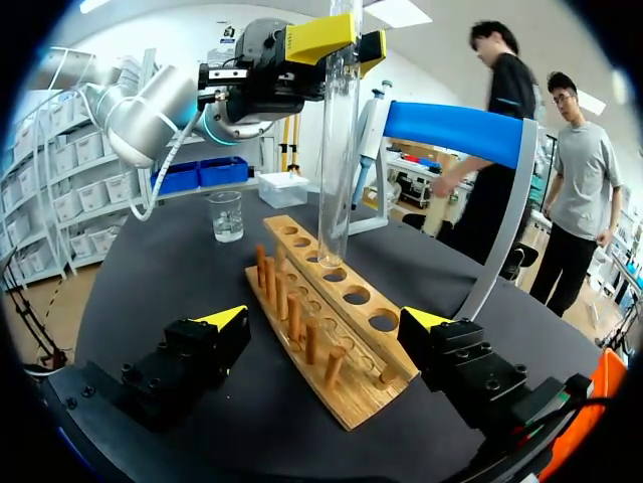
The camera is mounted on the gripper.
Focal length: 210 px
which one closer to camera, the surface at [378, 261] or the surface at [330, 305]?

The surface at [330, 305] is closer to the camera.

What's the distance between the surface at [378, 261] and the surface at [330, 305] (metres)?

It comes to 0.15 meters.

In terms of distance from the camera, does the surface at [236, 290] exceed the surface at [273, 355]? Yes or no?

yes

